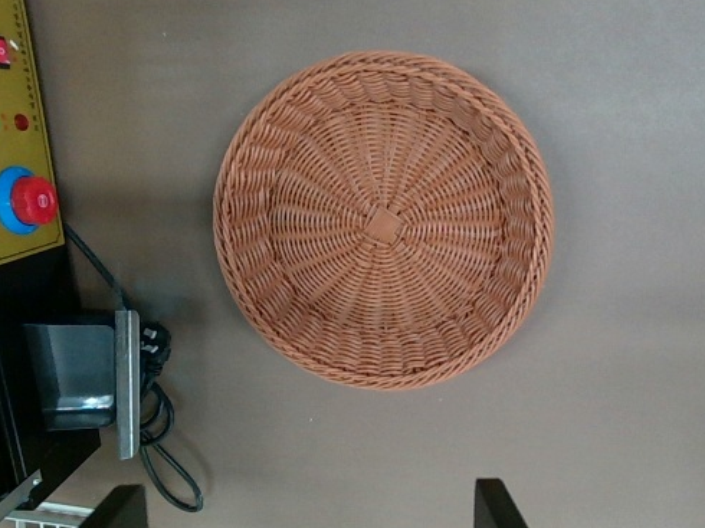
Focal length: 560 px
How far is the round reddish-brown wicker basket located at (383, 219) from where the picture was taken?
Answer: It's about 0.516m away.
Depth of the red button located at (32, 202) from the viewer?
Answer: That's 0.495m.
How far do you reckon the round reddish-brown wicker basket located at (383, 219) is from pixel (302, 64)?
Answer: Best guess: 0.155m.
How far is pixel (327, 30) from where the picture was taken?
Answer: Close to 0.501m.
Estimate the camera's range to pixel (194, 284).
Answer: Roughly 0.578m from the viewpoint.
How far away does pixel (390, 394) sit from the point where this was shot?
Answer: I'd estimate 0.578m.
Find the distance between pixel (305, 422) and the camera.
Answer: Around 0.600m.
